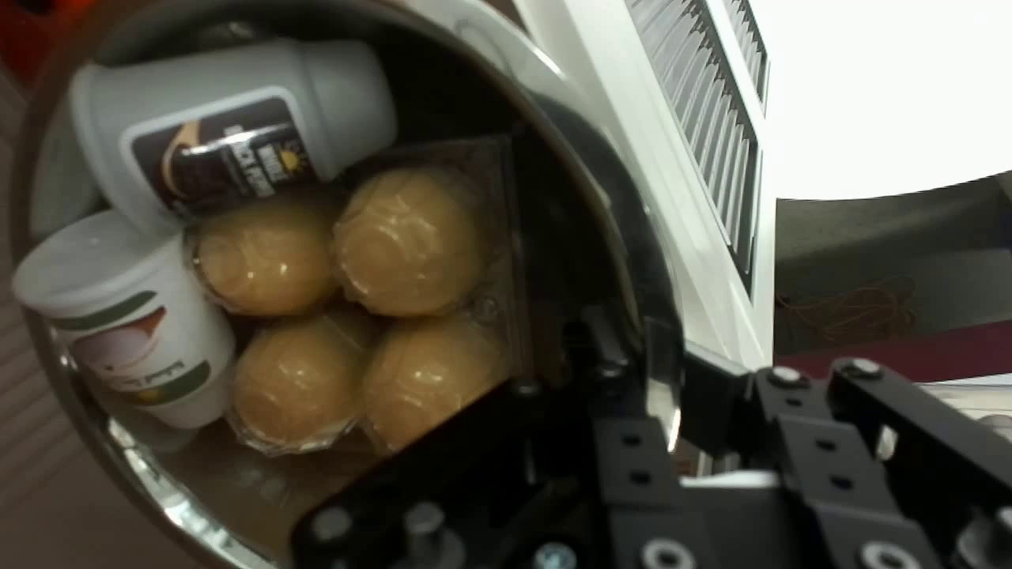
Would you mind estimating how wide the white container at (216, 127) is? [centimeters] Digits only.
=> 4.0
